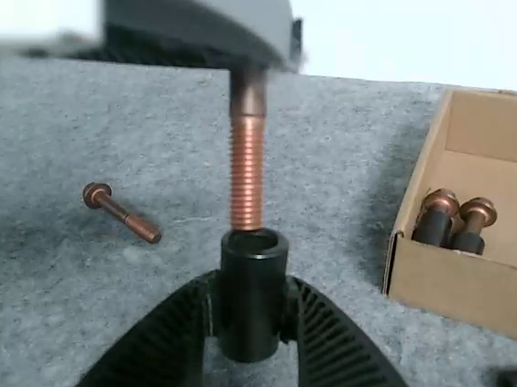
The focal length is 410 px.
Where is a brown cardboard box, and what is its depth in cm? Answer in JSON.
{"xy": [465, 277], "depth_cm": 18.5}
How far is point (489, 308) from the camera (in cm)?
19.1
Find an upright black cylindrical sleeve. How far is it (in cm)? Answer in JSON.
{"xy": [255, 259], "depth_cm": 10.7}
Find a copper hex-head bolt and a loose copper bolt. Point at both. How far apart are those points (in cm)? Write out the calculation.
Copper hex-head bolt: at (246, 157), depth ≈ 11.2 cm
Loose copper bolt: at (121, 213), depth ≈ 26.8 cm
Gap in the image plane ≈ 9.3 cm
Depth gap = 26.8 − 11.2 = 15.6 cm
Total distance = √(gap in the image plane² + depth gap²) = √(9.3² + 15.6²) = 18.2 cm
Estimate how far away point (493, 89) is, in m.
0.392
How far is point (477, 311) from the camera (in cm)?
19.6
